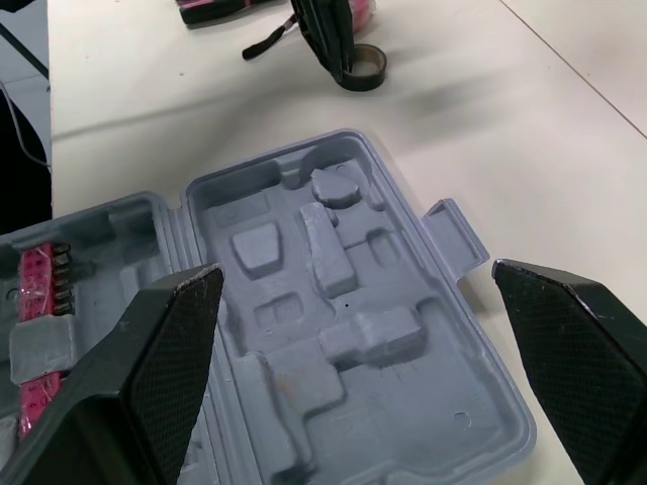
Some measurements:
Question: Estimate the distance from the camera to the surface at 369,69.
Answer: 31.1 centimetres

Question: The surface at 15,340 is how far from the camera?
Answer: 19.7 centimetres

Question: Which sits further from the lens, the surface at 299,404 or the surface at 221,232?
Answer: The surface at 221,232

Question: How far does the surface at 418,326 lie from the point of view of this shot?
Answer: 19.6 centimetres

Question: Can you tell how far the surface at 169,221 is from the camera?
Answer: 22.9 centimetres

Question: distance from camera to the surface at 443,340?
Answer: 19.8 centimetres

